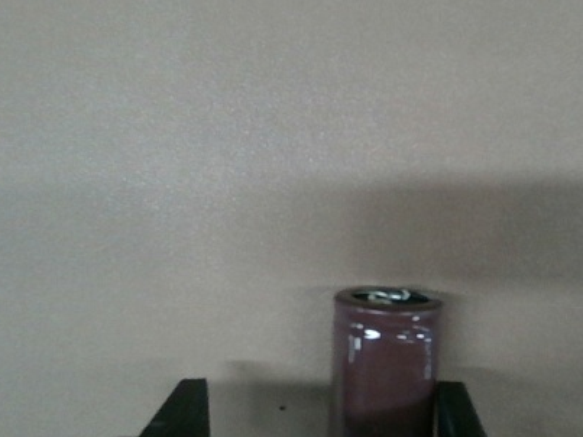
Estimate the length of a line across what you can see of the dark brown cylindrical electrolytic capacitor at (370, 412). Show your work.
Physical size ≈ 2.7 cm
Edges: (330, 410), (431, 416)
Size in pixels = √((431 − 330)² + (416 − 410)²) = 101 px
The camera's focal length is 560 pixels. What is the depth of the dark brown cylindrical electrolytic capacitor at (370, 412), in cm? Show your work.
Depth = focal length × physical size ÷ size in pixels = 560 × 2.7 ÷ 101 = 15.0 cm
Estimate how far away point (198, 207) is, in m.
0.17
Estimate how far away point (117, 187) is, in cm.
17.5
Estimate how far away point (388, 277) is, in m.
0.17
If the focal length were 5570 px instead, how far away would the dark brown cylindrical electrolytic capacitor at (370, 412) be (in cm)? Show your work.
Depth = focal length × physical size ÷ size in pixels = 5570 × 2.7 ÷ 101 = 148.9 cm
